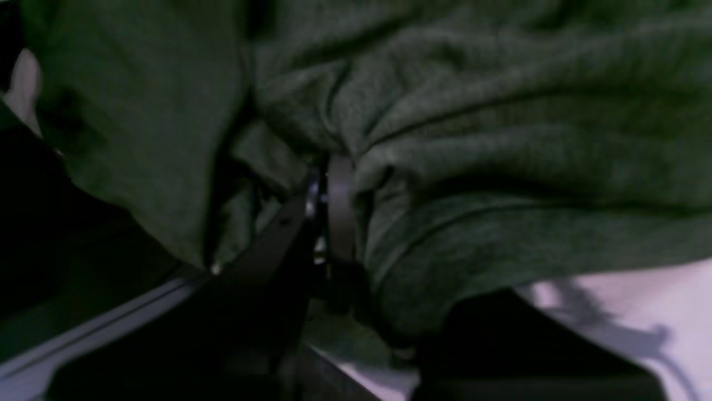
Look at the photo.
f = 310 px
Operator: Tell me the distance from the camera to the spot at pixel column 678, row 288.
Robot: approximately 4.1 in
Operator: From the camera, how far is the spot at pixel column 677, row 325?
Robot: approximately 4.2 in
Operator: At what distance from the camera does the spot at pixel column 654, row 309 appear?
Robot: approximately 4.3 in
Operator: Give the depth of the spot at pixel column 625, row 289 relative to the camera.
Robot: approximately 4.4 in
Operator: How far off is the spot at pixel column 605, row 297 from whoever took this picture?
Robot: approximately 4.4 in
